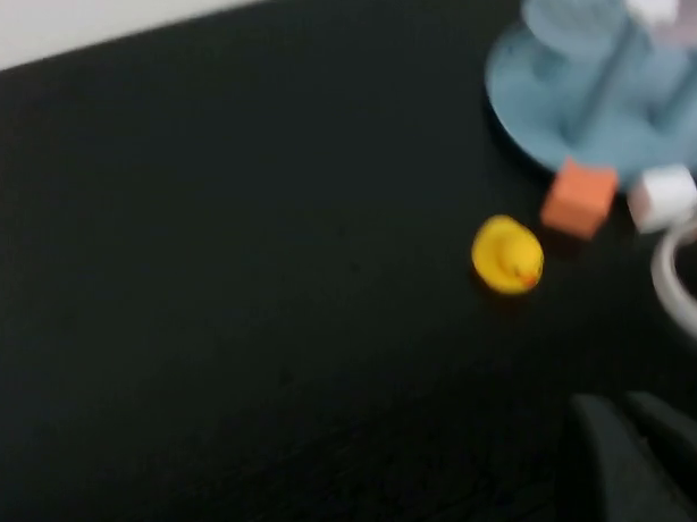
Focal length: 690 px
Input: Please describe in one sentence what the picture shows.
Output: The picture shows a dark surface with a small yellow rubber duck, an orange block, a white object, a white ring-like object and a light blue item near the upper right.
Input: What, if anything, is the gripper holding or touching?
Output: Nothing visible
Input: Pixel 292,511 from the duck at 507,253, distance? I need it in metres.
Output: Around 0.22 metres
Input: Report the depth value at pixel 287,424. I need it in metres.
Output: Around 0.44 metres
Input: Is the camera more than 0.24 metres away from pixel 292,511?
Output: Yep
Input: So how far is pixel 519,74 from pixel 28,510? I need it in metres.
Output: Around 0.48 metres
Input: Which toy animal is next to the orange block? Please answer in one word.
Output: Duck
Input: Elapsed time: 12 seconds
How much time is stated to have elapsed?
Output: The stated elapsed time is 12 seconds.
